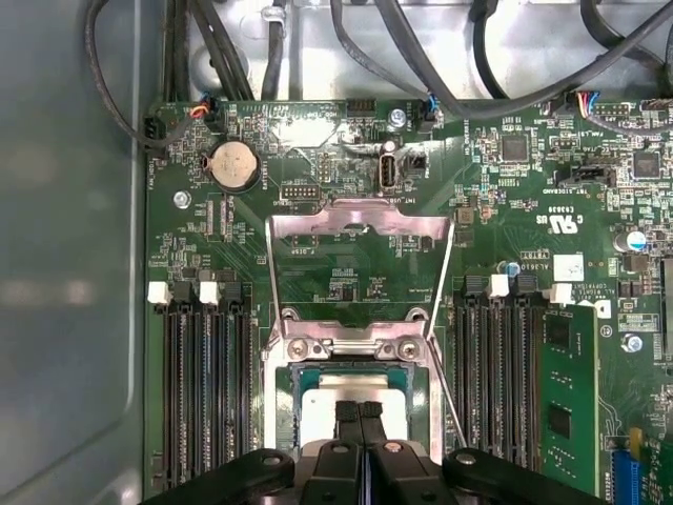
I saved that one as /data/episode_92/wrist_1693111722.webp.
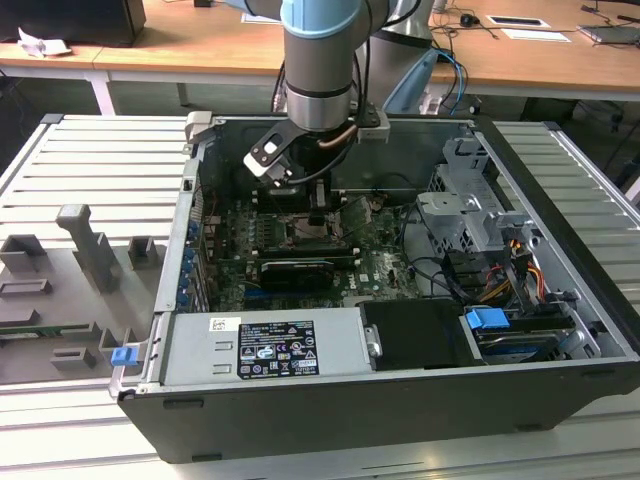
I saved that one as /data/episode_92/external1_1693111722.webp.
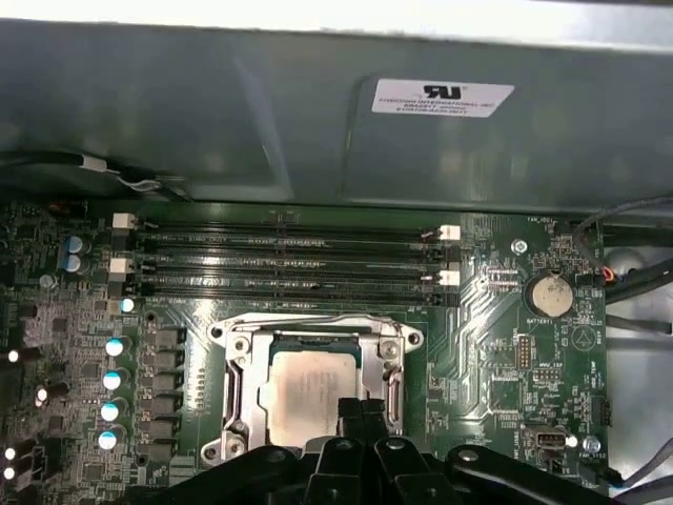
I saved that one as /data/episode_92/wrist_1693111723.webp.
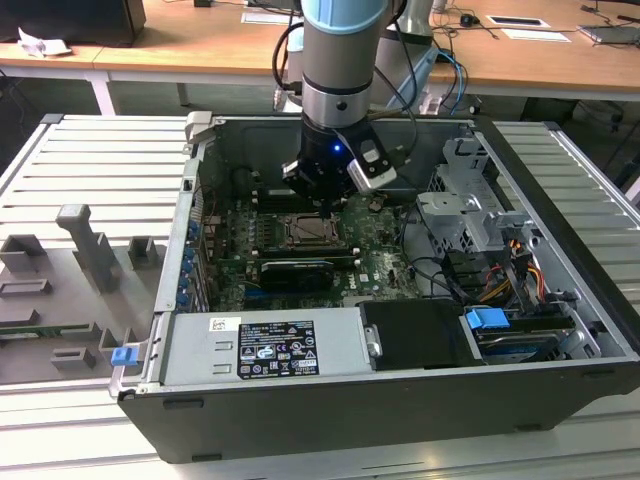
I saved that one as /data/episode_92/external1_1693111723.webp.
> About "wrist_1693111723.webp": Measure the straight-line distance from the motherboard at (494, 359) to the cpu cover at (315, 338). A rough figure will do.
9 cm
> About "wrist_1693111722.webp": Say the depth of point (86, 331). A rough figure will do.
14 cm
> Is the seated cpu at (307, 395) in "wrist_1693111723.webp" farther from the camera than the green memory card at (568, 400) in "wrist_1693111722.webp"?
yes
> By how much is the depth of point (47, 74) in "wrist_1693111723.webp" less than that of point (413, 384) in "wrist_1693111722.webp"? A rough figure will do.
8 cm
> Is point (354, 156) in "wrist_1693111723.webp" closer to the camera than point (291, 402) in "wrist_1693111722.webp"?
yes
